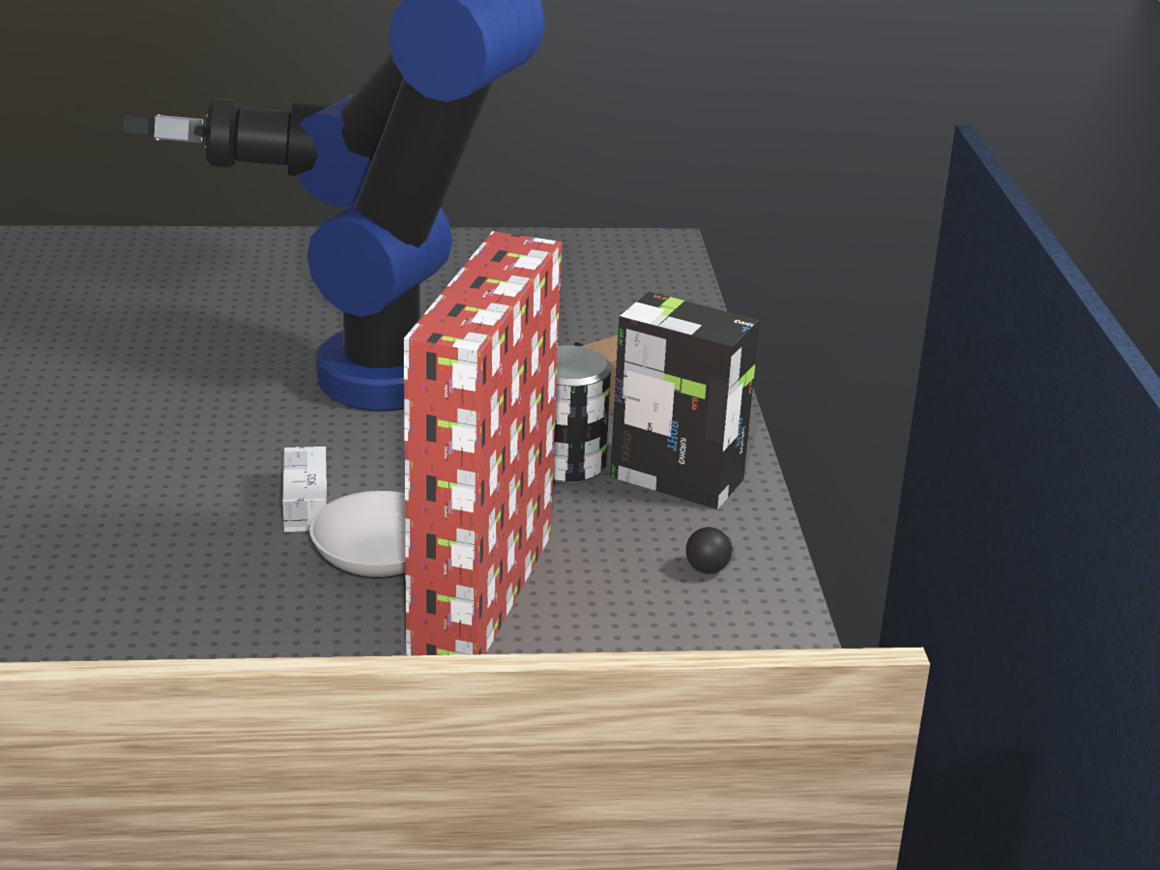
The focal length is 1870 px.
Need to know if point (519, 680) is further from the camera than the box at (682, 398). no
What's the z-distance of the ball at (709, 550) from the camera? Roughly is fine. 1.6m
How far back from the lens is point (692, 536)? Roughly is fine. 1.6m
